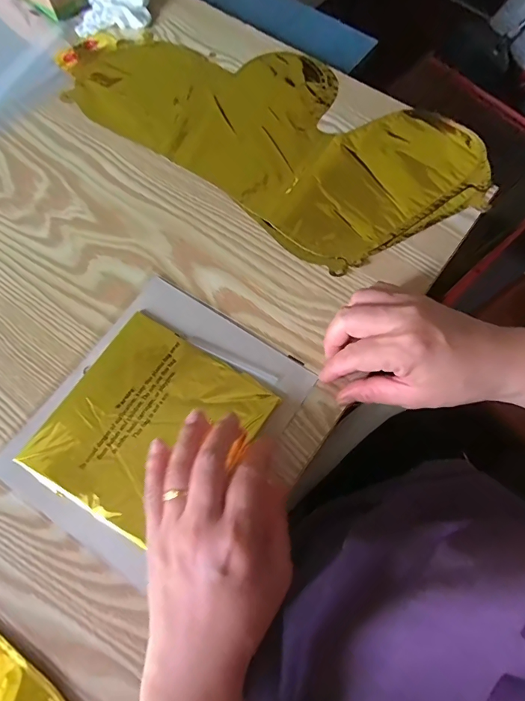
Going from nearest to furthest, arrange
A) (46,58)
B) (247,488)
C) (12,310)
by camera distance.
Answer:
(247,488) → (12,310) → (46,58)

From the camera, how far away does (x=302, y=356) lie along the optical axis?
34.0 centimetres

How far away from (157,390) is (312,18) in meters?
0.510

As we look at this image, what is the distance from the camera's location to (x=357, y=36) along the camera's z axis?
1.737 ft

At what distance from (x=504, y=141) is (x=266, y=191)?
2.176ft

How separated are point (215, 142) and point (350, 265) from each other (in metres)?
0.192

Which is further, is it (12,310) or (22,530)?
(12,310)

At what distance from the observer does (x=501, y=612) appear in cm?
20.1

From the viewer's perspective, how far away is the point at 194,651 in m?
0.209

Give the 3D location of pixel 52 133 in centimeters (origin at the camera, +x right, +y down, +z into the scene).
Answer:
(-21.0, -21.7, 43.8)

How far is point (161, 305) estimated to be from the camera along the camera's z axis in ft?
1.169

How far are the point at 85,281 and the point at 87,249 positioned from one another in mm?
33

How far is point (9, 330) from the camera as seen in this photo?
1.167 ft

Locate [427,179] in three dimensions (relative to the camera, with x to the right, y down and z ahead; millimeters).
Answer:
(156, -160, 401)

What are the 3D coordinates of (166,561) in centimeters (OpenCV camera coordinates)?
(-5.4, 11.9, 23.6)

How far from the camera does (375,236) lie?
1.241 ft

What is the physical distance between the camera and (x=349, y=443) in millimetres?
360

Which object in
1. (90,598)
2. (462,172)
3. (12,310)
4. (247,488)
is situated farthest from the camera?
(462,172)

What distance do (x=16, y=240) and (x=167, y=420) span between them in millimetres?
226

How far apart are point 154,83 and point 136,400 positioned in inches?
13.73

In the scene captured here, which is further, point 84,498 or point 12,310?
point 12,310

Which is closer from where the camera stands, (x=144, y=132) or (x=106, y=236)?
(x=106, y=236)

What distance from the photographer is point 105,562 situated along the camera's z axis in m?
0.285
